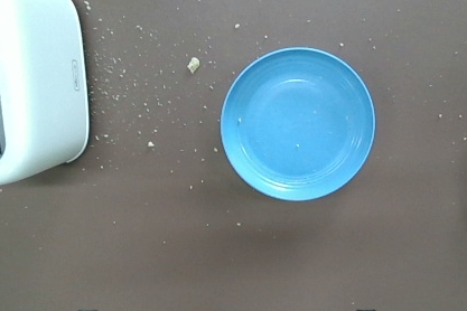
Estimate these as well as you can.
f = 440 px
Taking the blue plate at (299, 123) as the fixed target, in which direction, right or left, must the white toaster travel within the frame?
right

Determine whether the white toaster is down or up from the blue plate at (299, 123) in the image.
up

Is the width of the blue plate at (299, 123) small enough for fingers that open to 90 mm? Answer yes or no.
No.

